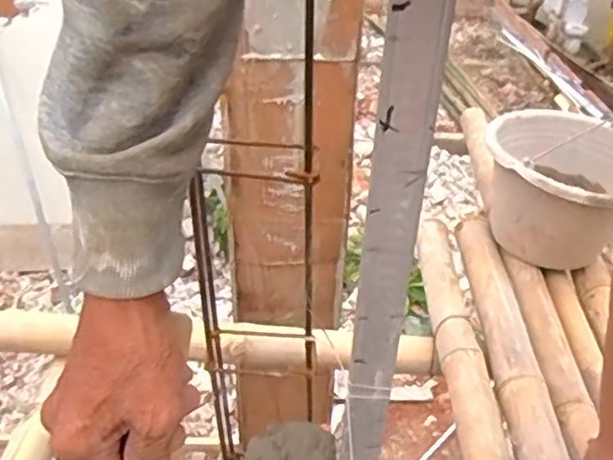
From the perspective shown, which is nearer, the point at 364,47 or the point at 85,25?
the point at 85,25

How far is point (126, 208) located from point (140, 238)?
1.7cm

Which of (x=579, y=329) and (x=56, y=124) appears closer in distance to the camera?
(x=56, y=124)

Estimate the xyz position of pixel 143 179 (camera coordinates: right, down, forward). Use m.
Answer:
(-0.083, -0.025, 0.330)

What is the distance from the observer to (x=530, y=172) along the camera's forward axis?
1.021 metres

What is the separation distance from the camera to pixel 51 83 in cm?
34.8

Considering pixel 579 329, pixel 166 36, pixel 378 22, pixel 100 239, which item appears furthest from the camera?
pixel 378 22

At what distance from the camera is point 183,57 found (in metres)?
0.319

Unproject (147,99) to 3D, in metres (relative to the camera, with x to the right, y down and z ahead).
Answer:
(-0.078, -0.065, 0.323)

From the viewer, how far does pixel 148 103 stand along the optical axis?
1.061 feet

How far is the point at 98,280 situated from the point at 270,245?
5.426ft

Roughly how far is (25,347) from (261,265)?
3.252ft

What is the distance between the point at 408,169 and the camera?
412 mm

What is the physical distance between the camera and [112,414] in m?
0.348

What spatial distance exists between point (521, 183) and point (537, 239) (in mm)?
103

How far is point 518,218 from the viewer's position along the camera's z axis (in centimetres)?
110.2

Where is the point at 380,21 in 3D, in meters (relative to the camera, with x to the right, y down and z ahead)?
(0.185, -0.518, 1.602)

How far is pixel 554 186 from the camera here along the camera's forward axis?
1.005m

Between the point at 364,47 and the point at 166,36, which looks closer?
the point at 166,36

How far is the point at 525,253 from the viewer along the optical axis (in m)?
1.190

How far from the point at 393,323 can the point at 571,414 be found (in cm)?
53.2

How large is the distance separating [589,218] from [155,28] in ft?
2.980

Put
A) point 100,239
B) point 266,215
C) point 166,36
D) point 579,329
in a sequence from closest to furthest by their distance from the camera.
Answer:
point 166,36 < point 100,239 < point 579,329 < point 266,215
